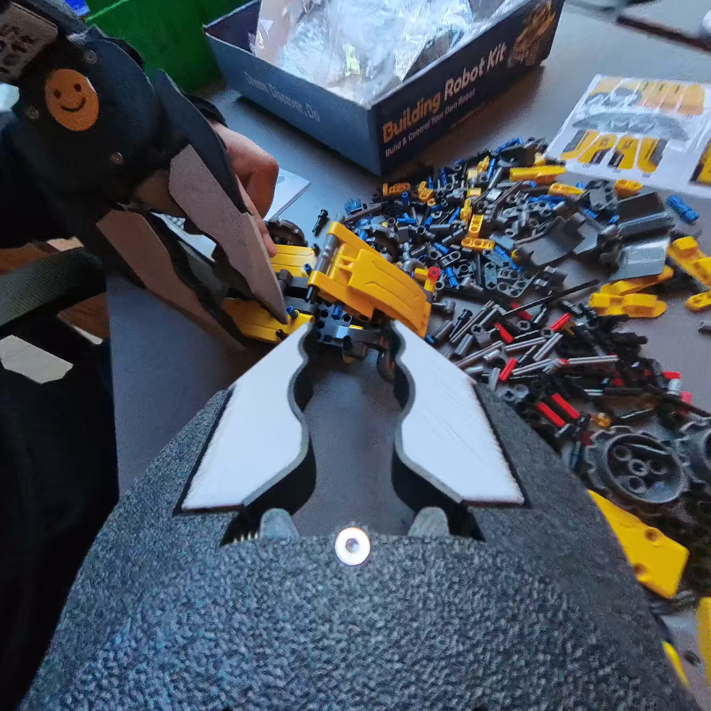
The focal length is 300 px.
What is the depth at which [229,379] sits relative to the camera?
8.80 inches

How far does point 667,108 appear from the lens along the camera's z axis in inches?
9.54

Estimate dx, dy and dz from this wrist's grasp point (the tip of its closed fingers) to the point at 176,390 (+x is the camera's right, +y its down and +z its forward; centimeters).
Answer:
(-13.7, 4.1, 7.7)

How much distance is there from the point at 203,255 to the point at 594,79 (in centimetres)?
39.9

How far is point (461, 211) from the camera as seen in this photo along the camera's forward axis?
0.231m

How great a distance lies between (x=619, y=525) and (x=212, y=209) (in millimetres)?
252

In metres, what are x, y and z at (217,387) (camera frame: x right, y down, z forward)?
(-0.103, 0.024, 0.222)

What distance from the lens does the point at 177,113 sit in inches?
5.90

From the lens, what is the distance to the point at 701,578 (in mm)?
124

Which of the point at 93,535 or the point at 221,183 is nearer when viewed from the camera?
the point at 221,183

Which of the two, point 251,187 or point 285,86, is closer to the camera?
point 251,187

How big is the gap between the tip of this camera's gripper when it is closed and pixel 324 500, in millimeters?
102

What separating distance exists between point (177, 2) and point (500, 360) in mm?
583

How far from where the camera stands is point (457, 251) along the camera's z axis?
0.726 ft

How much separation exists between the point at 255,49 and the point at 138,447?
433 millimetres

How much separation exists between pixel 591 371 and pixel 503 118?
0.849 ft

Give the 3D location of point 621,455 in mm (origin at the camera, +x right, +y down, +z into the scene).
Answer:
(131, 49, 147)

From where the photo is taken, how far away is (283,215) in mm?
290

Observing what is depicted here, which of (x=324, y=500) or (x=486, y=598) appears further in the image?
(x=324, y=500)

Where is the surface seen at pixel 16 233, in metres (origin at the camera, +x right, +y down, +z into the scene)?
(-0.299, -0.108, 0.264)

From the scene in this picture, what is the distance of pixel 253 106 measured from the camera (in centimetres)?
39.2

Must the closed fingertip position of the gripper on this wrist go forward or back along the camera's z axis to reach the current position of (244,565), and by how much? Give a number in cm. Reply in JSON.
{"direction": "back", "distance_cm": 10.4}

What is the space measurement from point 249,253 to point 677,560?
246 millimetres

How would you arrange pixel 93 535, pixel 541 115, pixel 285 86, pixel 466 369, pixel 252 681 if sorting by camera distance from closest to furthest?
pixel 252 681 < pixel 466 369 < pixel 93 535 < pixel 541 115 < pixel 285 86

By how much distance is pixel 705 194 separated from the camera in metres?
0.204

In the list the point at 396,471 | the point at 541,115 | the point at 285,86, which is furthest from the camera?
the point at 285,86

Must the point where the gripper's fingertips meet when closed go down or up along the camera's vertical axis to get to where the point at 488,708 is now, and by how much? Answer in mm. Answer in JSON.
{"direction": "down", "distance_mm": 57}
